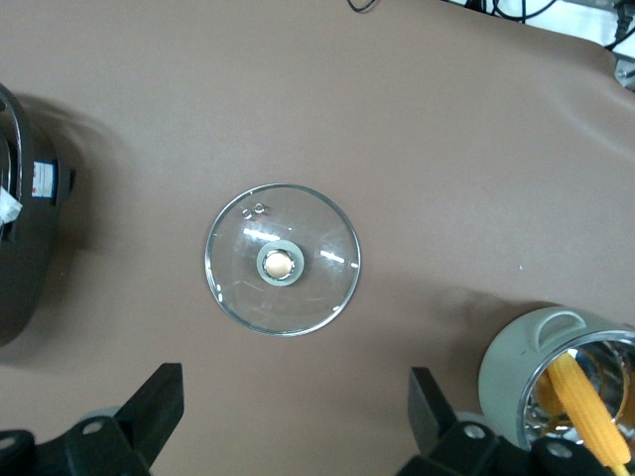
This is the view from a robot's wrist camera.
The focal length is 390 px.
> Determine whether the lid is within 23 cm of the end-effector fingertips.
no
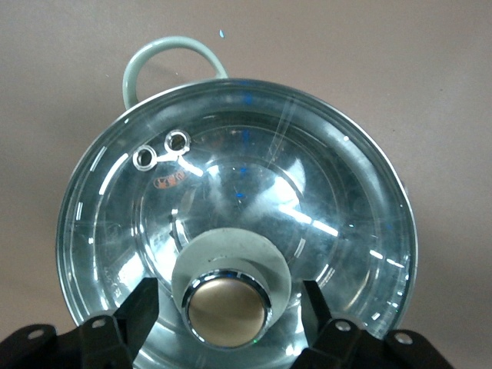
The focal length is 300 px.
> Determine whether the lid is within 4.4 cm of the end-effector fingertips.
no
